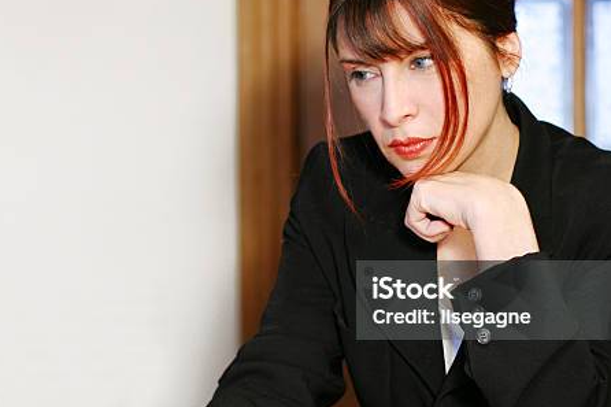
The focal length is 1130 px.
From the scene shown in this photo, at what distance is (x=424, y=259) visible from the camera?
1590 mm

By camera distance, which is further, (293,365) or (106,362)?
(106,362)

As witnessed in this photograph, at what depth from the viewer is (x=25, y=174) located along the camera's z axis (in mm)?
2359

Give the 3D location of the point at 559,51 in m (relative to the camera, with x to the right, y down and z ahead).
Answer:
(0.54, -0.33, 2.44)

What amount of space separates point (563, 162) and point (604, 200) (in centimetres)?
10

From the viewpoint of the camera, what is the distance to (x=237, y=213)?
7.75ft

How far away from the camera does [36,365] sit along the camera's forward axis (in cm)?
239

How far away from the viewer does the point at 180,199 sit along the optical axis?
2.36m

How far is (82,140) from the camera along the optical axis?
236cm

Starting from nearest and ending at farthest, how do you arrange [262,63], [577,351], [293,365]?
[577,351] < [293,365] < [262,63]

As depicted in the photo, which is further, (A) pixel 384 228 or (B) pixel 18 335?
(B) pixel 18 335

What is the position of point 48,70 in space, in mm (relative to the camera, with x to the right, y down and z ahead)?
(-536, -277, 2353)

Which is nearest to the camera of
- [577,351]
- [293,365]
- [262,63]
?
[577,351]

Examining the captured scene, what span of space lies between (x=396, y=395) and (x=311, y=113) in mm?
925

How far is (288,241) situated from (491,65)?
0.40 m

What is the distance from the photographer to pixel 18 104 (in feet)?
7.73

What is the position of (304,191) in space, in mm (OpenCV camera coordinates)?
(-1, -19, 1712)

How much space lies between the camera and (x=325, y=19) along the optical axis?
2374mm

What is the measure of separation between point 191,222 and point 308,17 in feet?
1.63

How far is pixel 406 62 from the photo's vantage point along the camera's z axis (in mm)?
1439

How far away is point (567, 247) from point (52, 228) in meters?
1.22

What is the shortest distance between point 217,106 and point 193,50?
13 centimetres
